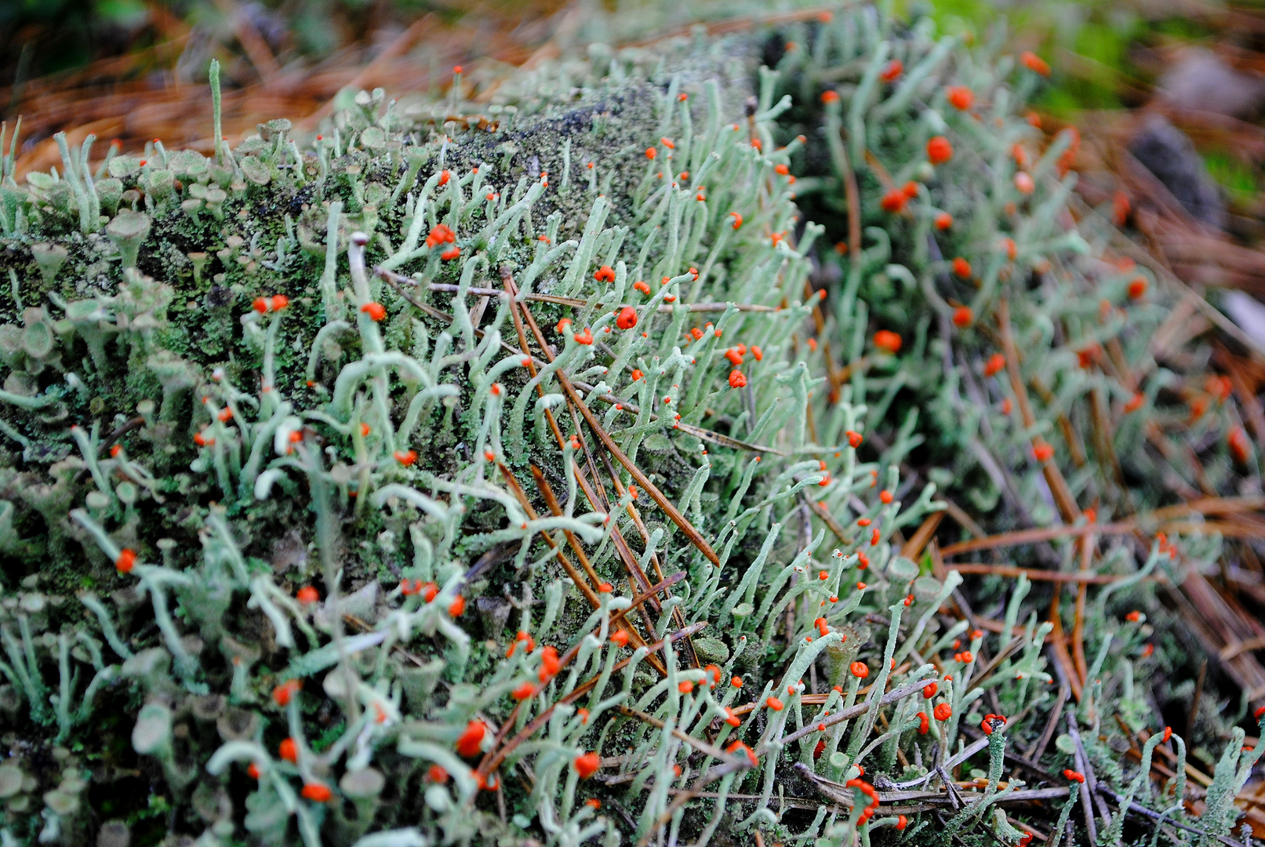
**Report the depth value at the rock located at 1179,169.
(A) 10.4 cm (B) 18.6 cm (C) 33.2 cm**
(C) 33.2 cm

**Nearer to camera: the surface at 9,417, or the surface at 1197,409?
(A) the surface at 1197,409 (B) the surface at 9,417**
(B) the surface at 9,417

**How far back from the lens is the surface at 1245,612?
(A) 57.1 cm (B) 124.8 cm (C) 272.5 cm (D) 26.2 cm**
(D) 26.2 cm

